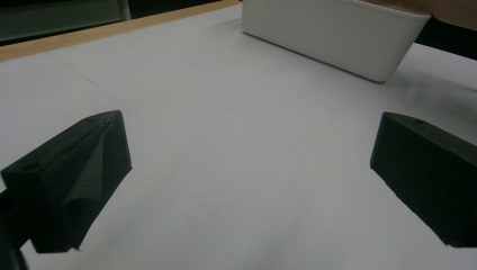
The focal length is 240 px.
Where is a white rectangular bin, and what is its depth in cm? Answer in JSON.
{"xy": [354, 34], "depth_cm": 33.0}
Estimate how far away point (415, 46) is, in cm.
49.2
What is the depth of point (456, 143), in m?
0.066
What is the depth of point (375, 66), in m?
0.337
